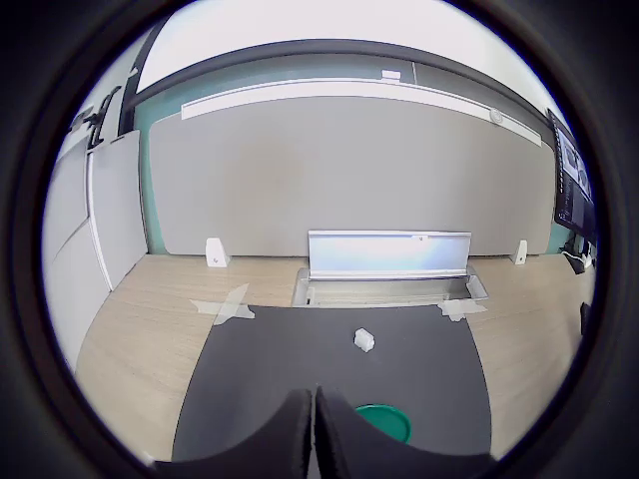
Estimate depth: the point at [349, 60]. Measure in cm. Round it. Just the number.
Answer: 40
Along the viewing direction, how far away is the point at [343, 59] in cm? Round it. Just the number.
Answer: 40
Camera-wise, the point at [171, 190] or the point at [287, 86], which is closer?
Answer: point at [287, 86]
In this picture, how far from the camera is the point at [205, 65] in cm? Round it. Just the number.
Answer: 38
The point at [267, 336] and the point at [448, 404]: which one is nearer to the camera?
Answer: point at [448, 404]
